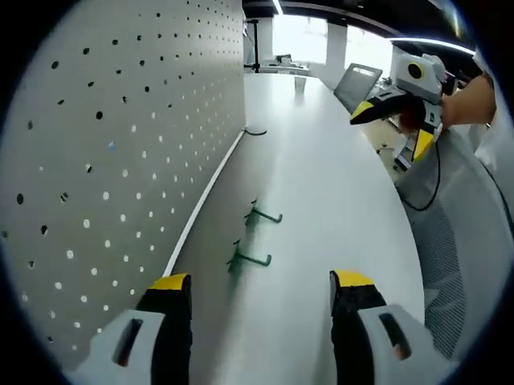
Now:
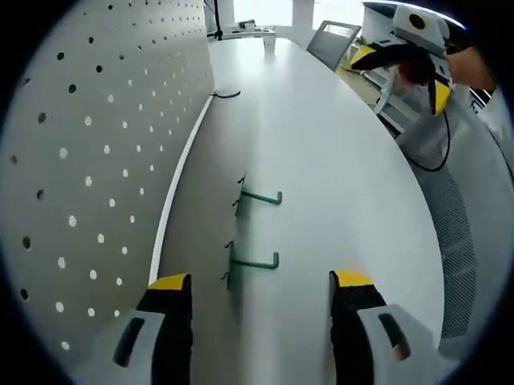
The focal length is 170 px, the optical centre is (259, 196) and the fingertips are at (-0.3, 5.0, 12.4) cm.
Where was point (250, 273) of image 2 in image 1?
[247, 265]
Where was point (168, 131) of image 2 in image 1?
[194, 153]
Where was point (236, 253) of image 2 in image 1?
[240, 249]
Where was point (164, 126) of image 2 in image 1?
[192, 147]
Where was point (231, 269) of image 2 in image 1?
[234, 259]
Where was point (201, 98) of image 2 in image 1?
[232, 133]
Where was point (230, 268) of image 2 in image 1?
[234, 258]
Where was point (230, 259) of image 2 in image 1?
[235, 252]
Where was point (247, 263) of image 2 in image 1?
[247, 257]
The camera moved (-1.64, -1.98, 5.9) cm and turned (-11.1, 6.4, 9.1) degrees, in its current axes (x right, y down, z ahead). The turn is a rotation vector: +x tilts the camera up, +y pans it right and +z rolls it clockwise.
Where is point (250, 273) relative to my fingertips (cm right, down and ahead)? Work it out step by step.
Match in image 1: (247, 265)
Lens distortion: small
Without the rotation = (247, 265) rotated by (11.1, -6.4, -9.1) degrees = (237, 232)
Parallax in y = 232 - 273 = -41 px
Pixels from centre = 232 - 196 = 36 px
Depth = (focal length · move down - pixels from centre · move ahead) / parallax = (170 · (-1.98) - 36 · 5.9) / (-41) = (-336.6 - 212.4) / (-41) = -549 / (-41) = 13.4 cm
Right of the camera ≈ -0.8 cm
Down from the camera ≈ 6.6 cm
From the fingertips = (right, down, depth) - fingertips = (-0.8, 6.6, 13.4) - (-0.3, 5.0, 12.4) = (-0.5, 1.6, 1.0) cm
Between the fingers? maybe
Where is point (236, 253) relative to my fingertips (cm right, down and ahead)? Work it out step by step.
Match in image 1: (240, 249)
Lens distortion: small
Without the rotation = (240, 249) rotated by (11.1, -6.4, -9.1) degrees = (228, 219)
Parallax in y = 219 - 253 = -34 px
Pixels from centre = 219 - 196 = 23 px
Depth = (focal length · move down - pixels from centre · move ahead) / parallax = (170 · (-1.98) - 23 · 5.9) / (-34) = (-336.6 - 135.7) / (-34) = -472.3 / (-34) = 13.9 cm
Right of the camera ≈ -1.9 cm
Down from the camera ≈ 4.9 cm
From the fingertips = (right, down, depth) - fingertips = (-1.9, 4.9, 13.9) - (-0.3, 5.0, 12.4) = (-1.6, -0.1, 1.5) cm
Between the fingers? maybe
